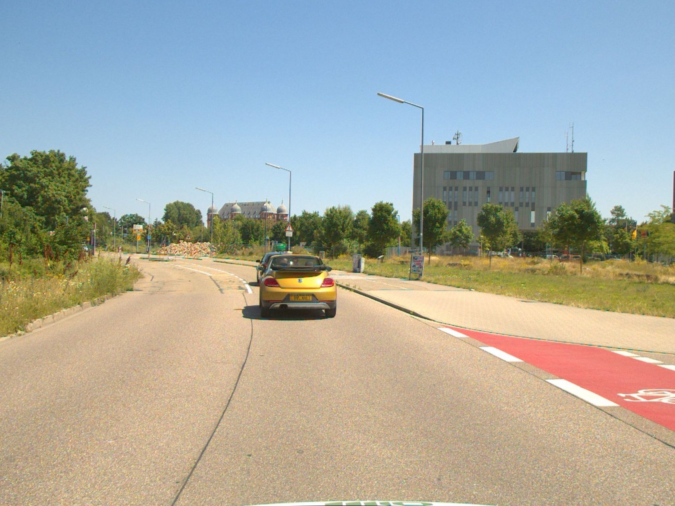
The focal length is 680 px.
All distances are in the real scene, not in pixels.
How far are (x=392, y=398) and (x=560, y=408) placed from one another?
1.72 meters

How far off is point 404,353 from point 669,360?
3.88m

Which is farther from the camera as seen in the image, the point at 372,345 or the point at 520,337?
the point at 520,337

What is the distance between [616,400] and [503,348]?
3941mm

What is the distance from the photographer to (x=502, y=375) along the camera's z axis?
8831mm

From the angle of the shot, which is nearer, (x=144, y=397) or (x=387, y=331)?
(x=144, y=397)

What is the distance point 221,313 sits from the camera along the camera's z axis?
17.1m

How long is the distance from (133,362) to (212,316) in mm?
6578

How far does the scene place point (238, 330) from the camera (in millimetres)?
13502

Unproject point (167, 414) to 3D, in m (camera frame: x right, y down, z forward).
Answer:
(-1.63, 1.47, 6.54)

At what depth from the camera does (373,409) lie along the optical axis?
22.7 feet

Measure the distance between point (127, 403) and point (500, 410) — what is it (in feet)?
12.5

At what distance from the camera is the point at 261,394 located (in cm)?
755

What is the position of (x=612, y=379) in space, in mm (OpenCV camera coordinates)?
(3443, 1508, 8505)

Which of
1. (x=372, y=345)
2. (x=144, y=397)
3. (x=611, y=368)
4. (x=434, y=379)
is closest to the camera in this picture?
(x=144, y=397)

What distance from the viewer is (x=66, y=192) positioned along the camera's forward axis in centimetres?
6589

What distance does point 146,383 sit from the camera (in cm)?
815

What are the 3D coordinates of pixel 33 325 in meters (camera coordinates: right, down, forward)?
(-5.98, 1.37, 13.47)

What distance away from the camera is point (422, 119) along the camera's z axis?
112 ft

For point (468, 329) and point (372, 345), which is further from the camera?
point (468, 329)

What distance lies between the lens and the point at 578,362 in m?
9.79

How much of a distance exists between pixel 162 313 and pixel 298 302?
4.31 m

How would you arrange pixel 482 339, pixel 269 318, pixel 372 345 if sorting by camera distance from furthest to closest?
pixel 269 318
pixel 482 339
pixel 372 345
